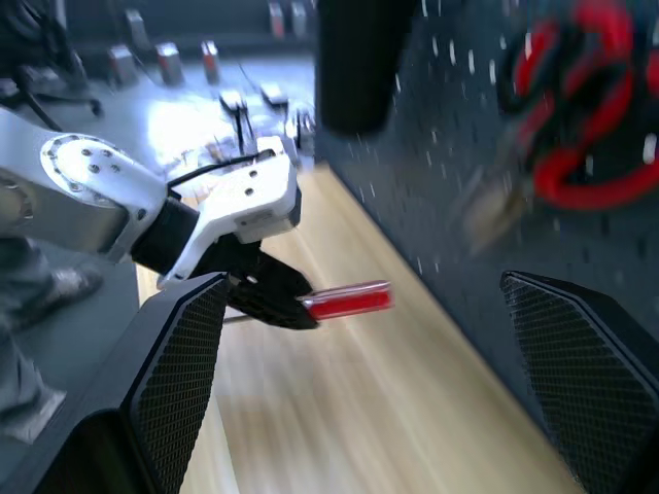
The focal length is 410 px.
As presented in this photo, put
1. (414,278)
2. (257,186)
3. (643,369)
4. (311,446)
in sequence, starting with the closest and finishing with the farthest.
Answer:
1. (643,369)
2. (257,186)
3. (311,446)
4. (414,278)

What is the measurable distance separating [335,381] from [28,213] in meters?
0.261

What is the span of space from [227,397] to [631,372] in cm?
33.3

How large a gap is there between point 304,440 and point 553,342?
28.1 centimetres

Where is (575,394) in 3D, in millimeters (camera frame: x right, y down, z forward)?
(47, 28, 75)

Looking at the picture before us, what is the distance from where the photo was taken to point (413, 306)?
0.420 meters

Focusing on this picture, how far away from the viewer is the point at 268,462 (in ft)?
1.014

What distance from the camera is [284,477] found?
11.88 inches

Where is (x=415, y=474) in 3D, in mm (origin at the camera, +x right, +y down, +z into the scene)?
(70, 172, 303)

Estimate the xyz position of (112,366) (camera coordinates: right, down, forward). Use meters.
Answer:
(-0.033, 0.019, 0.063)

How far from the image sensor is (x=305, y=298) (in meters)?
0.300

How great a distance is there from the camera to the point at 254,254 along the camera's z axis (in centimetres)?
26.9

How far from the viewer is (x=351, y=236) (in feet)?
1.640

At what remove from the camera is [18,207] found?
8.19 inches

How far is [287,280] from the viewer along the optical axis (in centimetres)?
29.4

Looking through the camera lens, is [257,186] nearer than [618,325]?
No

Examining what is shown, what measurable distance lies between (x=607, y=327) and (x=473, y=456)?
293mm

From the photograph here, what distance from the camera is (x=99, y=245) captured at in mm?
240

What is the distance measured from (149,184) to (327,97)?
0.177 meters

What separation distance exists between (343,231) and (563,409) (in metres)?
0.433

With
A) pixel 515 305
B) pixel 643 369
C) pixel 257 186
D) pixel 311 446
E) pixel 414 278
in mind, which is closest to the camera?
pixel 643 369

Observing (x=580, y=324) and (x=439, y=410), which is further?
(x=439, y=410)

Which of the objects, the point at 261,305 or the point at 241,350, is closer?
the point at 261,305
